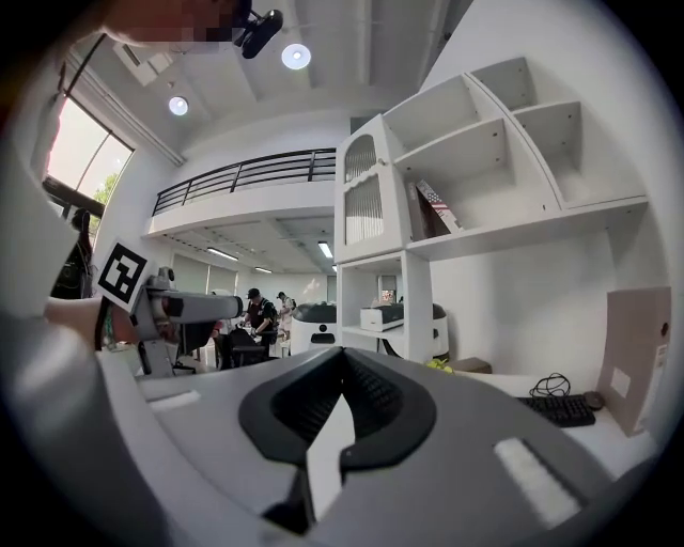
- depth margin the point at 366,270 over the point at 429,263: 11 centimetres
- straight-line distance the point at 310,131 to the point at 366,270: 361 centimetres
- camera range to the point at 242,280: 558 centimetres
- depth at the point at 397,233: 45 centimetres
